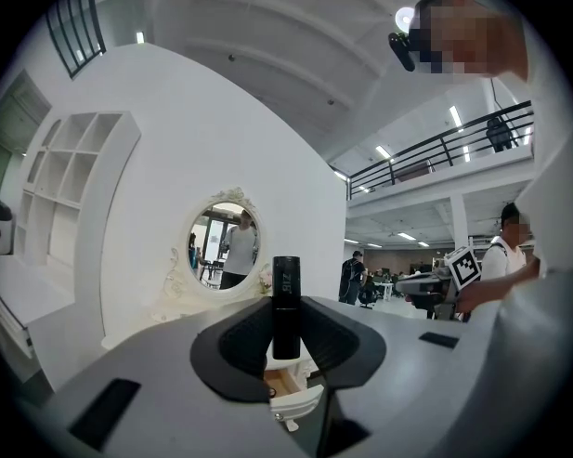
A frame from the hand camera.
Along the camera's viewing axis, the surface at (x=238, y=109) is 103.6 cm out.
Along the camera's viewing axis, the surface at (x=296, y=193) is 118.4 cm out.
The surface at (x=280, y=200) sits 109.7 cm from the camera.
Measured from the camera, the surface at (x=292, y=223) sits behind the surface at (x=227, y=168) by 19.1 cm.
